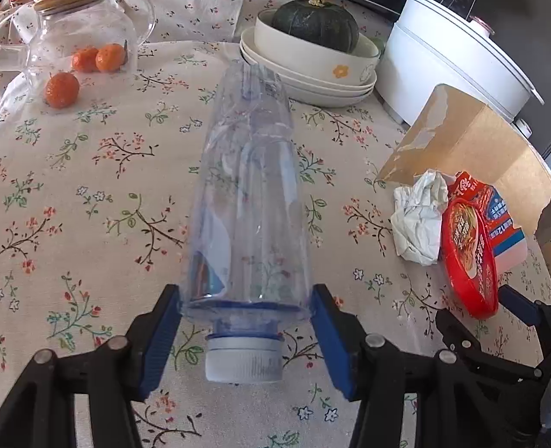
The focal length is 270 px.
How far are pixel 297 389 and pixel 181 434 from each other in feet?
0.234

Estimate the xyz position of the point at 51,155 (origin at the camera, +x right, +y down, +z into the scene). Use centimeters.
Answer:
(-19.3, -6.1, 16.4)

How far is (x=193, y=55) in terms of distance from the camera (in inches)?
11.17

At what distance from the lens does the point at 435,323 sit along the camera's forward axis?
0.178 meters

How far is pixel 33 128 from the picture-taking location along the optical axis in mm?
171

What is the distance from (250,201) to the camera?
0.110 m

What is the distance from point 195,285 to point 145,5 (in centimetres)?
41.4

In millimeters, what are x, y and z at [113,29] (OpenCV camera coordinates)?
(-196, -250, 221)

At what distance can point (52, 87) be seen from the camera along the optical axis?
0.173m

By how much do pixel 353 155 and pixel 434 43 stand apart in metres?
0.182

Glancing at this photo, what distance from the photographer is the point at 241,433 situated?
4.41 inches

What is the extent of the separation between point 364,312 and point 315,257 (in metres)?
0.052

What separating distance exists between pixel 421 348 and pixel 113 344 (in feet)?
0.652

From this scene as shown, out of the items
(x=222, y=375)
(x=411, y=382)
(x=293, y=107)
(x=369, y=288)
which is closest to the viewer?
(x=411, y=382)

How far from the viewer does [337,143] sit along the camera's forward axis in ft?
0.827

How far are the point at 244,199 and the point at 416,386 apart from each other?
0.098 meters

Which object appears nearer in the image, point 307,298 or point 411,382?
point 411,382

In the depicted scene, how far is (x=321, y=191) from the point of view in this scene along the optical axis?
0.704 ft

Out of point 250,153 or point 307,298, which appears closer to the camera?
point 307,298

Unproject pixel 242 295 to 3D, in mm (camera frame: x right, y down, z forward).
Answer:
(-11, 25, 91)

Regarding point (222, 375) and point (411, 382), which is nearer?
point (411, 382)

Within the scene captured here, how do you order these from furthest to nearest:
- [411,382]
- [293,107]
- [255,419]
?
[293,107] > [255,419] > [411,382]

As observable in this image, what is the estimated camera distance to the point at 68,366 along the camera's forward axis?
0.187 ft
